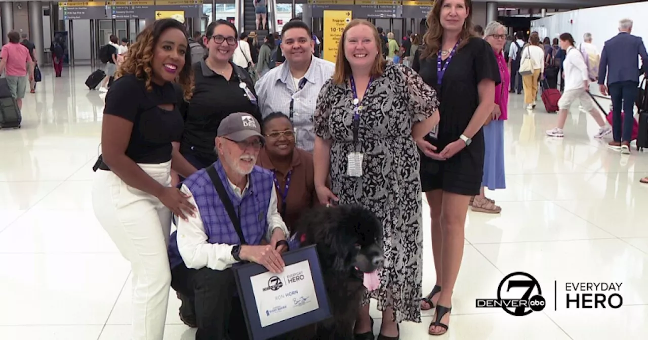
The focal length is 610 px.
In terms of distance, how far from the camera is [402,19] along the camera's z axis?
30609 mm

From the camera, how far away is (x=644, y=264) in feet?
14.2

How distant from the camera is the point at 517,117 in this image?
12.7m

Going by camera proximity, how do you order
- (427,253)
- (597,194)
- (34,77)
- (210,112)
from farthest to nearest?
(34,77), (597,194), (427,253), (210,112)

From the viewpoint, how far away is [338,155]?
2.98m

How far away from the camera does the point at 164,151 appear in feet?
8.83

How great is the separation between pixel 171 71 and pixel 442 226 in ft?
5.70

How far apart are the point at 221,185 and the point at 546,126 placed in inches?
388

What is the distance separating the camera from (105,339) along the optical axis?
127 inches

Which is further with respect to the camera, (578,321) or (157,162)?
(578,321)

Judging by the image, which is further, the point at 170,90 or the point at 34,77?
the point at 34,77

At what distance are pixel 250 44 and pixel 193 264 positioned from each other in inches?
511

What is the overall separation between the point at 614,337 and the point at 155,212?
8.14 ft

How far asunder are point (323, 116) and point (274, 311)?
0.97 meters

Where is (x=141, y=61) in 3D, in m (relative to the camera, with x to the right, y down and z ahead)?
(-0.76, -0.45, 2.53)

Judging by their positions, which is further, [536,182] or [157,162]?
[536,182]

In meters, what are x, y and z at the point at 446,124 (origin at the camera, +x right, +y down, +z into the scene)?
(0.67, -0.25, 3.31)

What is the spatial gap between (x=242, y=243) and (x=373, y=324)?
104 centimetres

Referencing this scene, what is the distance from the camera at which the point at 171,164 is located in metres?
3.03

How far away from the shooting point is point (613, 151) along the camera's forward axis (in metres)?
8.89

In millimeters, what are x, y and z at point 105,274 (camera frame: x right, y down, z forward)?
(-1493, 713, 4148)

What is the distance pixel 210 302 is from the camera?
105 inches

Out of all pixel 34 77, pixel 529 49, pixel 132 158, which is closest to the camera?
pixel 132 158
